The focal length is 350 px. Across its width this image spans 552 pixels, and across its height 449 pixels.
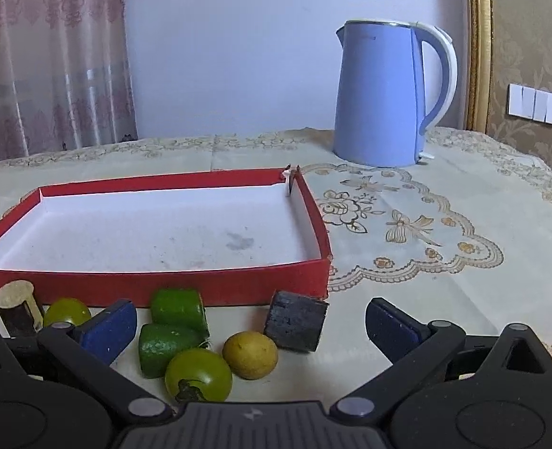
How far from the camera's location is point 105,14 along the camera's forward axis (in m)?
1.086

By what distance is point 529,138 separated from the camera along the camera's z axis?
822 mm

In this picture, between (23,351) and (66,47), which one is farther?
(66,47)

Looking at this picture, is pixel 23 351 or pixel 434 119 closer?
pixel 23 351

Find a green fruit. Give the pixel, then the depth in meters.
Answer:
(198, 374), 0.158 meters

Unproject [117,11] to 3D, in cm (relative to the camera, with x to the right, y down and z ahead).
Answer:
(-60.5, -83.4, 110.7)

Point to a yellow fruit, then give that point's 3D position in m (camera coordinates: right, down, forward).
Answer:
(249, 354), at (-0.013, 0.070, 0.184)

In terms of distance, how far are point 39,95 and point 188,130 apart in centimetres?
57.4

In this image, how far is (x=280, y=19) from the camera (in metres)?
1.023

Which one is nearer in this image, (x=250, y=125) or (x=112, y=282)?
(x=112, y=282)

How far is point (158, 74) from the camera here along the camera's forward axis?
1.216 metres

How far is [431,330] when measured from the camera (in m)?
0.092

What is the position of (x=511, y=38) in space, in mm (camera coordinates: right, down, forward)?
(666, -503, 725)

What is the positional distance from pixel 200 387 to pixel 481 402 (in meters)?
0.135

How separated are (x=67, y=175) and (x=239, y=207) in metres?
0.327

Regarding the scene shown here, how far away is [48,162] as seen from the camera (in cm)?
57.0

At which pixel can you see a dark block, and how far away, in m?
(295, 321), 0.202 m

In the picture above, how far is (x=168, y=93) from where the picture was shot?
1.241 metres

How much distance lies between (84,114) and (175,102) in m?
0.353

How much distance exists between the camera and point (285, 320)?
20.2cm
